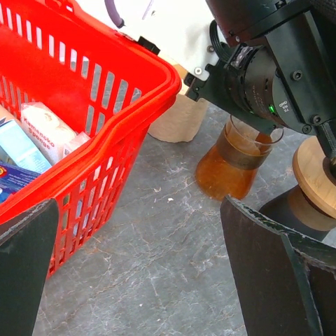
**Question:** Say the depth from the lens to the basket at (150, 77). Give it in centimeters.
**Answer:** 24.7

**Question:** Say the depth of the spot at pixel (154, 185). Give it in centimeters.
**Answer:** 46.2

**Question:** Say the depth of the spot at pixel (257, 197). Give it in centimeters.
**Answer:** 49.2

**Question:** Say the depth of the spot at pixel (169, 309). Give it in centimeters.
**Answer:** 35.8

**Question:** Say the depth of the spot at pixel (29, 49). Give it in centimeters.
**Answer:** 31.7

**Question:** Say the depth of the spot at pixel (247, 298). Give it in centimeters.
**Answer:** 11.5

